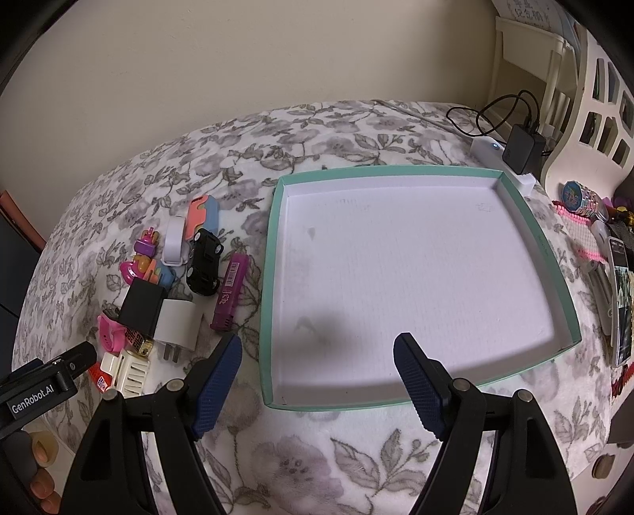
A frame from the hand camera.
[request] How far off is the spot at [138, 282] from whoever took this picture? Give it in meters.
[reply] approx. 0.191 m
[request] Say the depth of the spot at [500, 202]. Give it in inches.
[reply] approx. 9.3 in
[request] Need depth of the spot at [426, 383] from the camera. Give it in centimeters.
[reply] approx. 7.5 cm
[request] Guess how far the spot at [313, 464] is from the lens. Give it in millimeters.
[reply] approx. 141 mm
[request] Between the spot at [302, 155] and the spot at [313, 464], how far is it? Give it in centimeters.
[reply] approx. 36.0 cm
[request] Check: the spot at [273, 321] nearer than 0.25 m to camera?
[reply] yes
